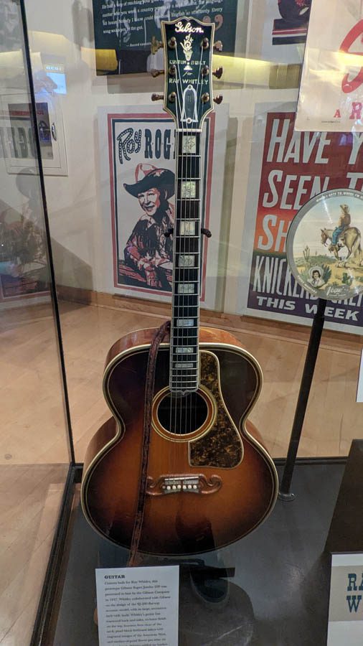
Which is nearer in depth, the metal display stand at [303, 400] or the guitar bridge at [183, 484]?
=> the guitar bridge
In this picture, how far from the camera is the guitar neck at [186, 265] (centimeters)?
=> 87 cm
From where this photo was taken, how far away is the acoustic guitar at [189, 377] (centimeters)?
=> 90 cm
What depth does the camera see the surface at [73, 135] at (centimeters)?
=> 116 cm
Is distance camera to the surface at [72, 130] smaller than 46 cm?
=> no
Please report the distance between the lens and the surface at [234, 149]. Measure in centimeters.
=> 126 cm
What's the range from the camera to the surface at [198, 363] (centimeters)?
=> 89 cm
